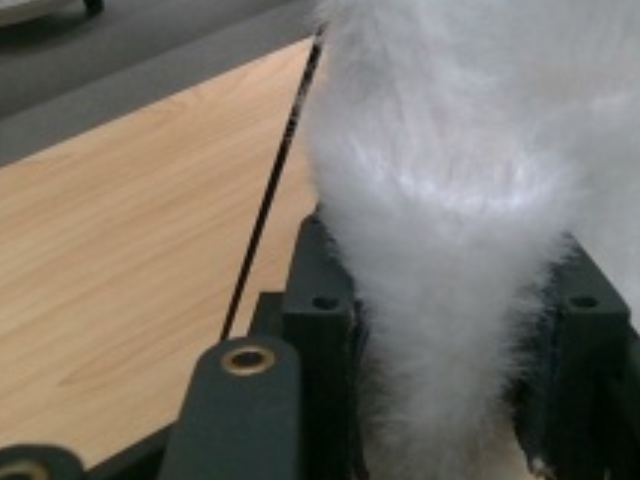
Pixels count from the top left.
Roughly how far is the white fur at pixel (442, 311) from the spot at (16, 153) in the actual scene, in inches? The distance is about 58.3in.
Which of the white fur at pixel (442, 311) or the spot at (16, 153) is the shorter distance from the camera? The white fur at pixel (442, 311) is nearer.
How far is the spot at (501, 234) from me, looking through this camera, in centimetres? Estimated at 8.0cm.
